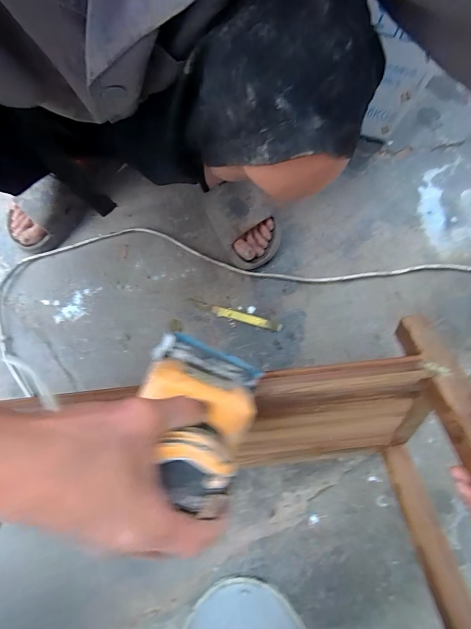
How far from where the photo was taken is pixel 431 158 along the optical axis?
23.91 inches

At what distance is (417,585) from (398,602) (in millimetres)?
40

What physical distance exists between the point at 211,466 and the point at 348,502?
1.423 feet

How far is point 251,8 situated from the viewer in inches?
6.21

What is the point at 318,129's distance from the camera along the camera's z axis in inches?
6.80

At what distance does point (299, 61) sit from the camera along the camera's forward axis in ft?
0.521

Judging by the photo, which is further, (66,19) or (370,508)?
(370,508)

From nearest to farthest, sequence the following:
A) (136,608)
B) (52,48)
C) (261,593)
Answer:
1. (52,48)
2. (261,593)
3. (136,608)

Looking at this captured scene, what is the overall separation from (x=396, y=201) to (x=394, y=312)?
0.222 meters

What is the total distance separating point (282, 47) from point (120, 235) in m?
0.499

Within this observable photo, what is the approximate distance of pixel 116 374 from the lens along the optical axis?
550 mm

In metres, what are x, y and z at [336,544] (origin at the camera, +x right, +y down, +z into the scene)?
(0.167, 0.380, 0.500)

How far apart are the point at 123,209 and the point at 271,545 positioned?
655 mm

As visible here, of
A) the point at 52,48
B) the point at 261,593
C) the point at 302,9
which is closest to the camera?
the point at 302,9

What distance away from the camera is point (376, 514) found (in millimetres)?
495

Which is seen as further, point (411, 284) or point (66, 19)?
point (411, 284)

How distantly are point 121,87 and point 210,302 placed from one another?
1.251 ft

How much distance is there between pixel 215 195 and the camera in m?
0.538

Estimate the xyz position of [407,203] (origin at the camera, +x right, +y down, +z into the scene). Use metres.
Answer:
(0.337, -0.218, 0.593)

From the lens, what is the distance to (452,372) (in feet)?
1.060

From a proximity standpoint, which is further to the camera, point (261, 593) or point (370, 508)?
point (370, 508)

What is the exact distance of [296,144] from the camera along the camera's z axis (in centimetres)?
17.2

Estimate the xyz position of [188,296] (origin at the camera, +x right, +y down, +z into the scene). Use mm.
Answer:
(-88, -35, 574)
